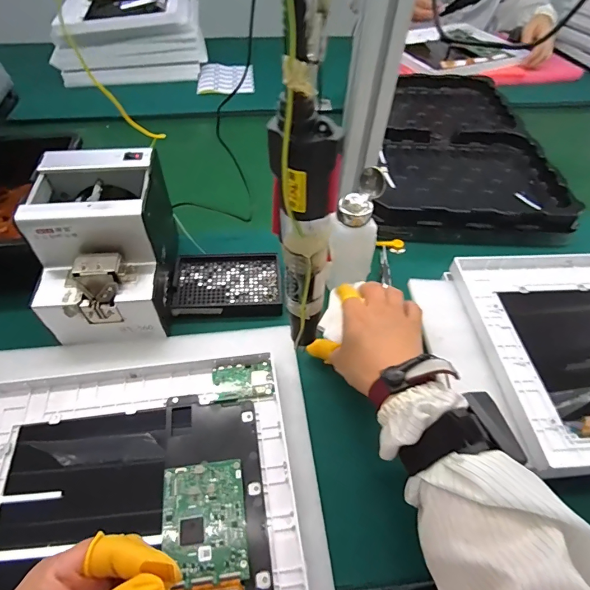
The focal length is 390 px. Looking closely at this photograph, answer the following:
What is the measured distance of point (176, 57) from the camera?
967 millimetres

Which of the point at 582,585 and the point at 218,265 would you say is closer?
the point at 582,585

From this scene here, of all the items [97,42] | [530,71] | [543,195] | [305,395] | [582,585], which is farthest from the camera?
[530,71]

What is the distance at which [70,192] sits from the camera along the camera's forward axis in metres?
0.473

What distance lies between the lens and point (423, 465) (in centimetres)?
29.6

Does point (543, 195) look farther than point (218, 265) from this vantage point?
Yes

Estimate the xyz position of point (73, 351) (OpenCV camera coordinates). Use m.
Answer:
(-0.270, 0.069, 0.465)

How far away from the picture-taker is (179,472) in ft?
1.153

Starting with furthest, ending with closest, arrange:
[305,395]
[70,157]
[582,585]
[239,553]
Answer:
[70,157], [305,395], [239,553], [582,585]

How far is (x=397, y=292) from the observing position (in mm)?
428

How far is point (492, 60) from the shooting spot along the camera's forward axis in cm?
101.5

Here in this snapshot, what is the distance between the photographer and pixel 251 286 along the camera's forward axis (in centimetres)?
51.2

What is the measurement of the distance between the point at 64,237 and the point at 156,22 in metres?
0.754

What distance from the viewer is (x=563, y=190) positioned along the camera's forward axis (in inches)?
24.54

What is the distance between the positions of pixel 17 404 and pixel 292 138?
16.25 inches

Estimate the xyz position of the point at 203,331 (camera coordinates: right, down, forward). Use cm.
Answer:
(-11.3, 4.6, 47.8)

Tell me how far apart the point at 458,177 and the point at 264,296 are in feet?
1.351

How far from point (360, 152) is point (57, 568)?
0.460m

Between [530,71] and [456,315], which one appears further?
[530,71]

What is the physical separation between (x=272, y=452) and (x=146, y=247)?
25.5 cm

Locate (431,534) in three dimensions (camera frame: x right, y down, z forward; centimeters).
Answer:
(9.7, 17.1, 27.3)

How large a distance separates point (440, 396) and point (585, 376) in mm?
1181

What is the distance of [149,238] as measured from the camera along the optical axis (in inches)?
16.64
